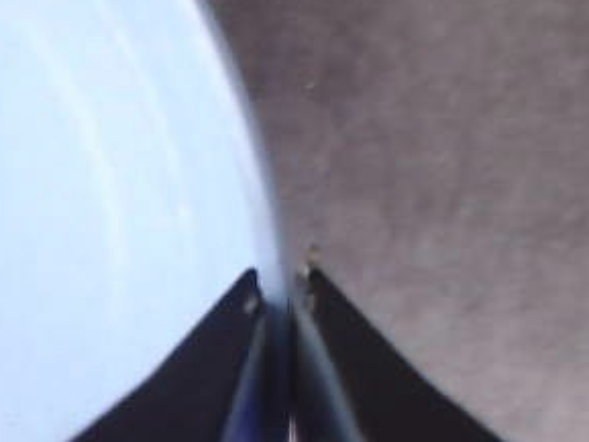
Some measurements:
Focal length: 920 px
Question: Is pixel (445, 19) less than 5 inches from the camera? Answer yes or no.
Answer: no

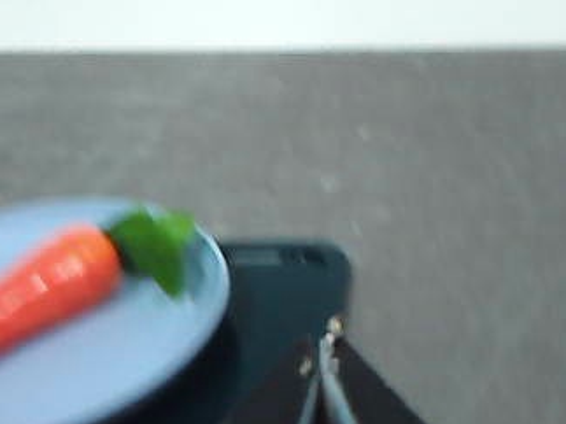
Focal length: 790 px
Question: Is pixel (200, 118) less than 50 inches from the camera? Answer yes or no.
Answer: yes

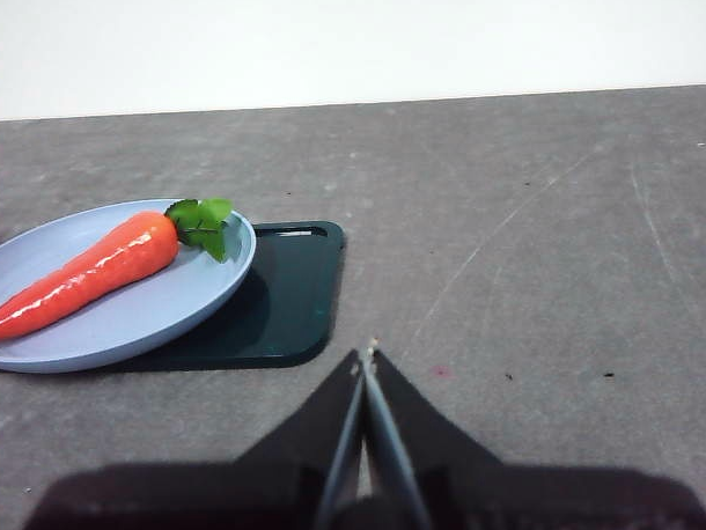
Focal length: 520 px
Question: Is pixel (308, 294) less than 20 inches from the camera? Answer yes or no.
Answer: yes

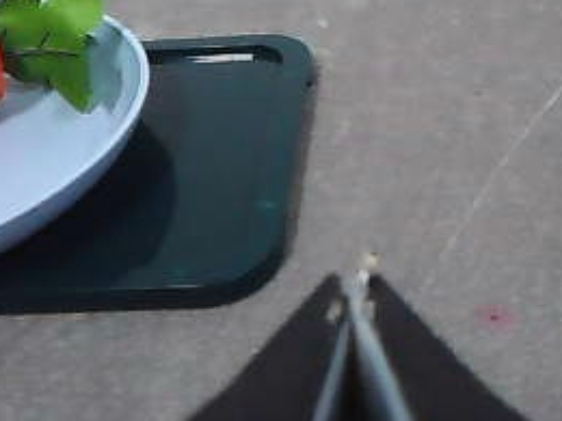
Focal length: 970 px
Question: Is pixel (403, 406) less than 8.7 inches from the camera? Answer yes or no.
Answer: yes

